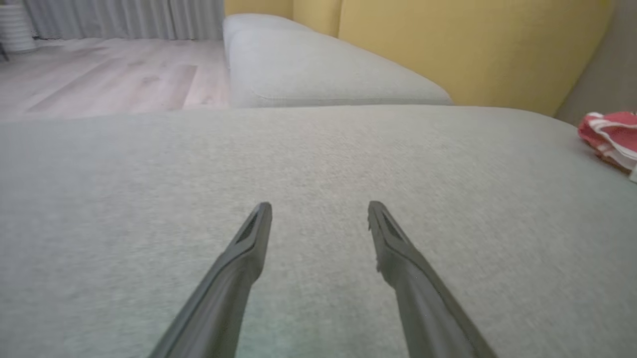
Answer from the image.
**Question:** Compare the depth of point 176,77 and point 186,44. Which is farther?
**Answer:** Point 186,44.

**Question:** By what amount is point 84,47 deeper than point 587,229? Round it.
**Answer:** 1.98 m.

**Question:** Which object lies further away from the lens, point 582,158 or point 200,270?
**Answer:** Point 582,158.

**Question:** how far away is point 347,123 from the camera in this shot
Round it.
**Answer:** 0.30 m.

